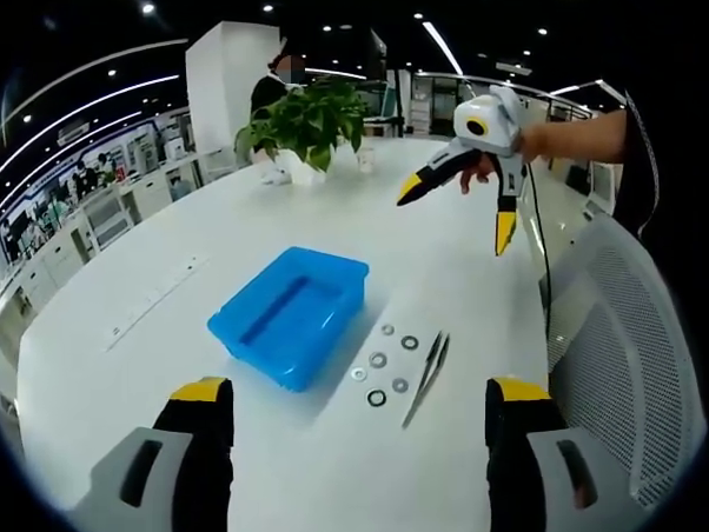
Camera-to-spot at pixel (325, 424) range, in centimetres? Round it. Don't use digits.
nineteen centimetres
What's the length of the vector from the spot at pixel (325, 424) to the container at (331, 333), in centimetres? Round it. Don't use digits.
nine centimetres
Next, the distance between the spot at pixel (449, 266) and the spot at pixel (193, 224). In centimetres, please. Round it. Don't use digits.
sixty-four centimetres
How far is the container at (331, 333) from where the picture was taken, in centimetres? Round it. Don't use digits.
twenty-five centimetres
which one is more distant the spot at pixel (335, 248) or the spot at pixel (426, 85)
the spot at pixel (426, 85)
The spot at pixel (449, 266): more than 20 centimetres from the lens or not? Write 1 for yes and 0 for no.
1
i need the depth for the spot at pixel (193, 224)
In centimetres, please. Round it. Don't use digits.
fifty-eight centimetres
